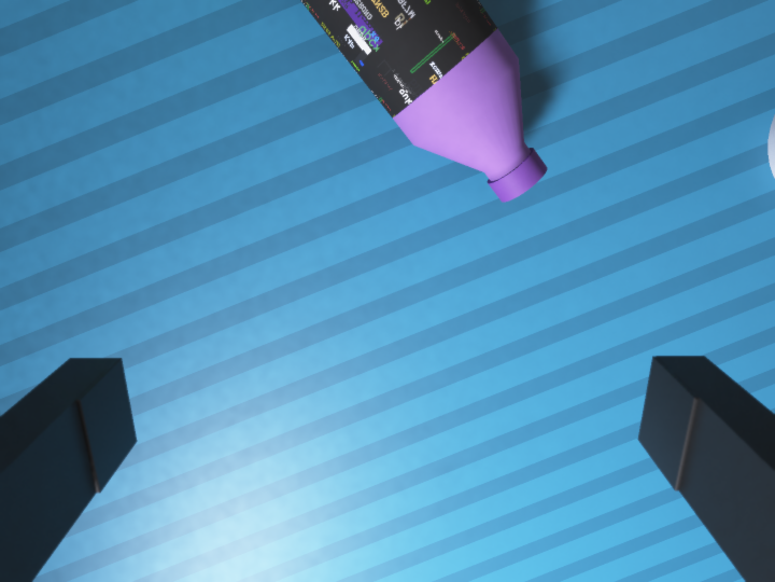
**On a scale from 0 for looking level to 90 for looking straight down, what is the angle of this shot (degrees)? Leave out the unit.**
75

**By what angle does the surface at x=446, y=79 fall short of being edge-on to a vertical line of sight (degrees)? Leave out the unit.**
77

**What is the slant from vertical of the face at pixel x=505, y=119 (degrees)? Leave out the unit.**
56

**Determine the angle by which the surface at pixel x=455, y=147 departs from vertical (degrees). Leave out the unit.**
33

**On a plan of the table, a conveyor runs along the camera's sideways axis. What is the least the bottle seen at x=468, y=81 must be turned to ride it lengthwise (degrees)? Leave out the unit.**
50

